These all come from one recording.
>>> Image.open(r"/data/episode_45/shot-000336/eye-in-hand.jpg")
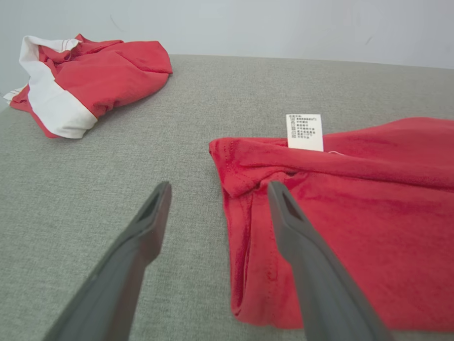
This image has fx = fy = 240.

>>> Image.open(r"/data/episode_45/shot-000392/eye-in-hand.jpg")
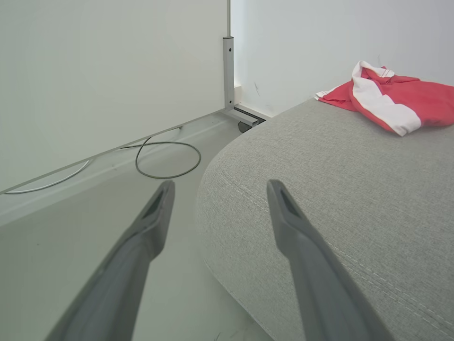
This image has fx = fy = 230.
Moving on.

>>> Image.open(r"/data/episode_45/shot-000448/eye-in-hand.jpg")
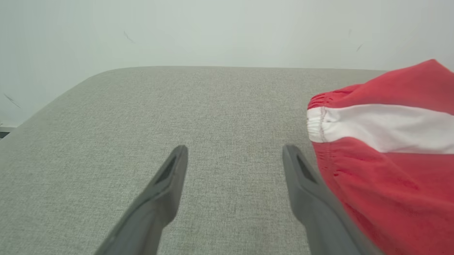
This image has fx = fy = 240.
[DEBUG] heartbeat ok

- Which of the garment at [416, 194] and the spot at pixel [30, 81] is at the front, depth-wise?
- Looks like the garment at [416, 194].
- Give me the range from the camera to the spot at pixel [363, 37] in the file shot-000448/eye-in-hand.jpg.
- About 56.8 cm from the camera.
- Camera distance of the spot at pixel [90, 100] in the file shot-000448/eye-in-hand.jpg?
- Maybe 35.9 cm.
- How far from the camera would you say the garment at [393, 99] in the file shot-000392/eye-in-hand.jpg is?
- Around 34.7 cm.
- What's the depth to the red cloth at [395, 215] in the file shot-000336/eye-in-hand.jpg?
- Looks like 16.0 cm.
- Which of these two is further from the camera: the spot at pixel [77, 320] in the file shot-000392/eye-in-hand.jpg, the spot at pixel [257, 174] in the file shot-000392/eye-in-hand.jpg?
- The spot at pixel [257, 174] in the file shot-000392/eye-in-hand.jpg lies farther out.
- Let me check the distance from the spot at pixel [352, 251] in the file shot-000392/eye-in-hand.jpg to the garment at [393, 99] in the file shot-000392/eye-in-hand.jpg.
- I'd say 25.9 cm.
